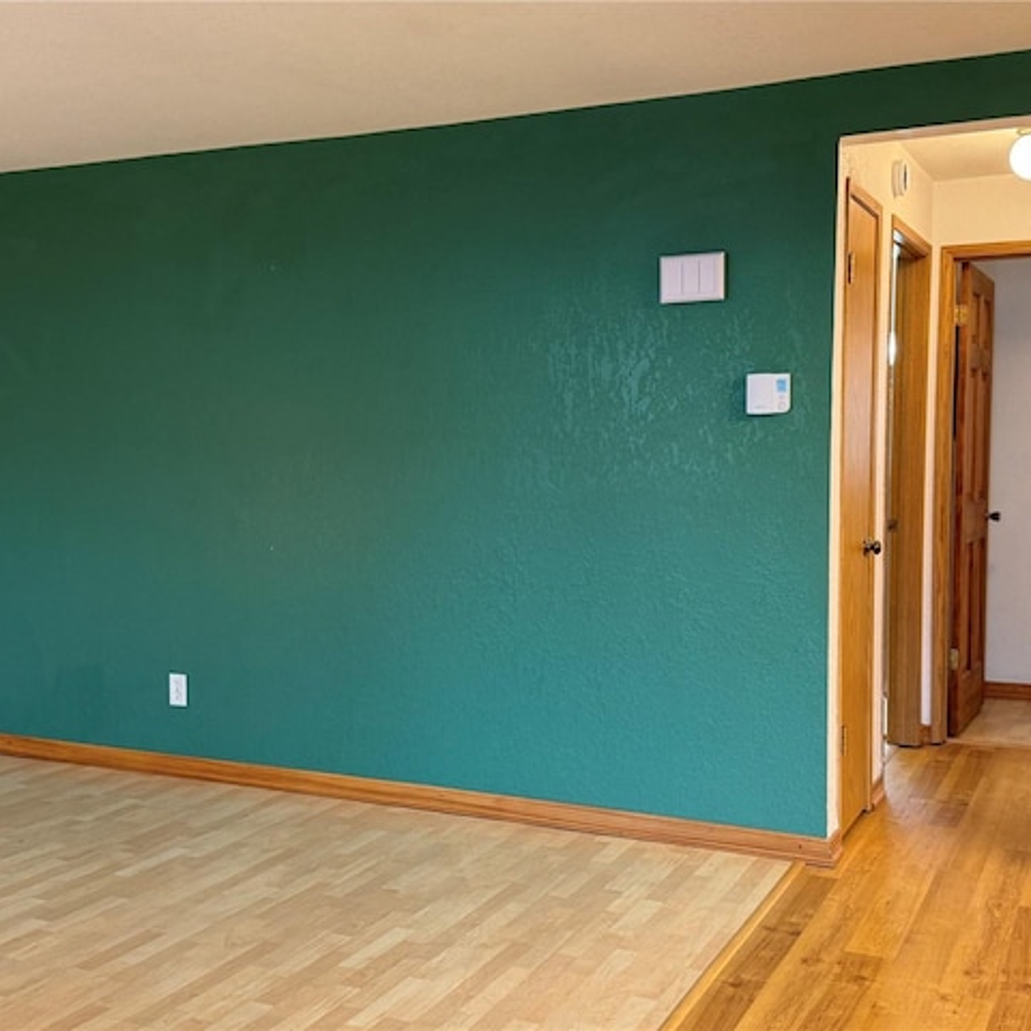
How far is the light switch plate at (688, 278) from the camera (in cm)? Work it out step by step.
Opposite edges: (659, 278), (725, 278)
Physical span ≈ 19.3 cm
Span in the image = 725 - 659 = 66 px
Focal length ≈ 1270 px
Depth = focal length · physical span / span in the image = 1270 · 19.3 / 66 = 371.4 cm
